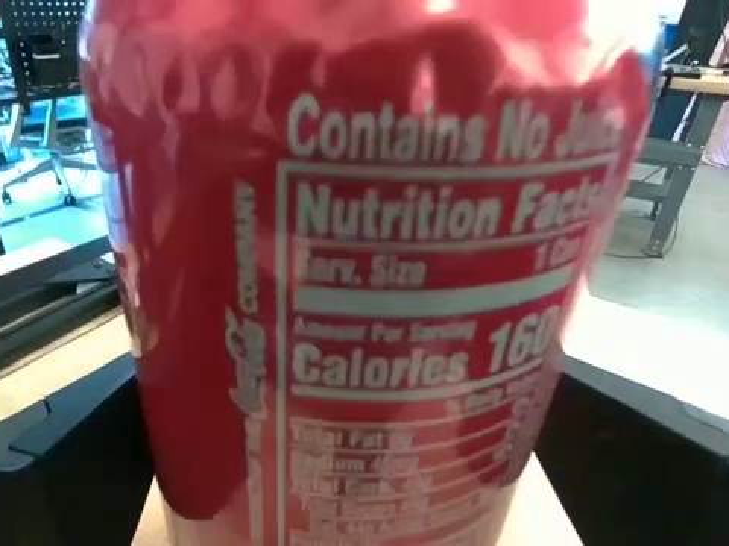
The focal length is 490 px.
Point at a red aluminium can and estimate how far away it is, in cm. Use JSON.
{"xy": [366, 150], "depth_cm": 4.6}
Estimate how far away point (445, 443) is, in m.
0.06
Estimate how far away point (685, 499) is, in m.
0.06
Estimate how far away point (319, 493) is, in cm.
6.6
